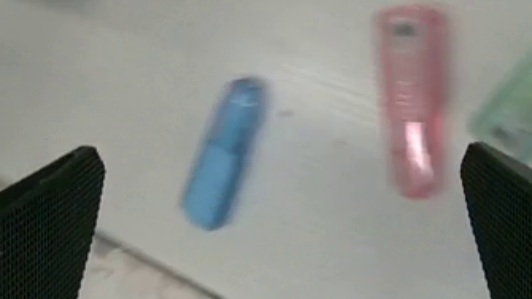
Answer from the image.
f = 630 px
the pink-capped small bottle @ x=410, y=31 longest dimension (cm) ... 8.5
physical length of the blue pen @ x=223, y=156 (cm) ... 8.4
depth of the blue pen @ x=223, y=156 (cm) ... 32.0
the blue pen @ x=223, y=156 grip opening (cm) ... 2.3
